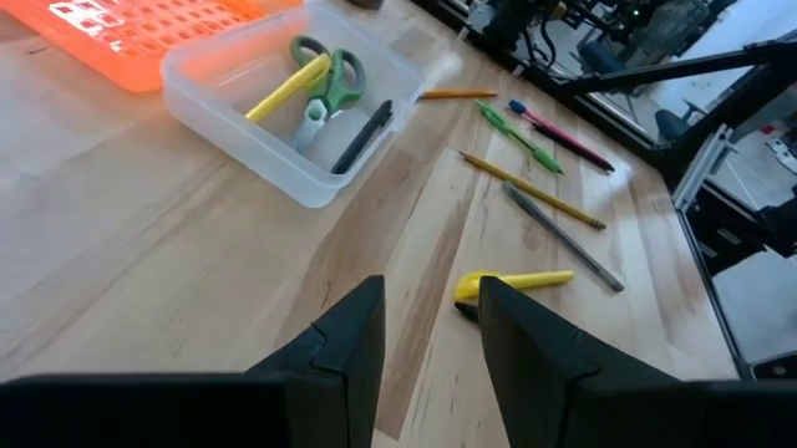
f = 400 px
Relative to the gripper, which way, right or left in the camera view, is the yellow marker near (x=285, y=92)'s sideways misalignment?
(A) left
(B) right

A

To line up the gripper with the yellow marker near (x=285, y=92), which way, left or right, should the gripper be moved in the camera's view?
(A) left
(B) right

A

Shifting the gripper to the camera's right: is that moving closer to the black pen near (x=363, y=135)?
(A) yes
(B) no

B

